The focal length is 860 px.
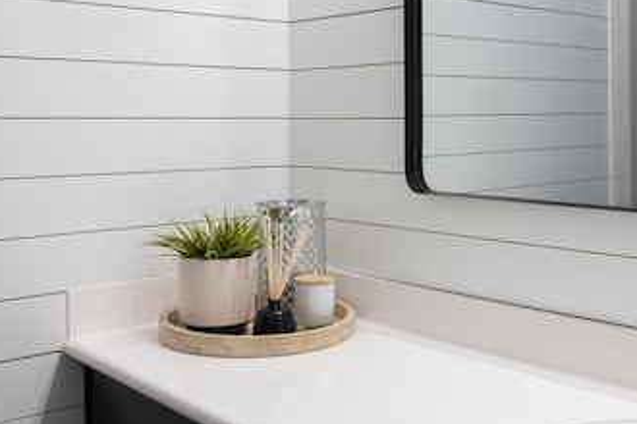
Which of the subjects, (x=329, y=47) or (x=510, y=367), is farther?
(x=329, y=47)

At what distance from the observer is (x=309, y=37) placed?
5.96 ft

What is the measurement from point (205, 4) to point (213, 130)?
0.25 meters

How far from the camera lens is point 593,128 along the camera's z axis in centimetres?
130

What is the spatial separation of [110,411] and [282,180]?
0.60 meters

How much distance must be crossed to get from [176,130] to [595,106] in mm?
832

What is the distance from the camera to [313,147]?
184 centimetres

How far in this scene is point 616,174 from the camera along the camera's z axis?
1.26 m

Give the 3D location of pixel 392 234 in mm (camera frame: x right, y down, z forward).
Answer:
(146, 43, 1675)

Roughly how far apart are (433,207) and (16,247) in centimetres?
73

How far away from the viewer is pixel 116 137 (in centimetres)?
165

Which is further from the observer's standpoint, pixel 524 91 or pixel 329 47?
pixel 329 47

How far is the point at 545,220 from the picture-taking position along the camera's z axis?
1377mm

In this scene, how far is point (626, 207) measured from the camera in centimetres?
125

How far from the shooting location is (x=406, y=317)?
163cm

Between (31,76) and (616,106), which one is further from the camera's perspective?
(31,76)

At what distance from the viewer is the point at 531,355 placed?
139 cm

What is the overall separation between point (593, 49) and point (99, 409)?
3.51 ft

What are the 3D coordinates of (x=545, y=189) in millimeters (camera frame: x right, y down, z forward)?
(375, -36, 1385)

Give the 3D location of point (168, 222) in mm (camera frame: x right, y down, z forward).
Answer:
(-291, 18, 1742)

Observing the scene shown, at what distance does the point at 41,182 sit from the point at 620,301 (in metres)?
1.01
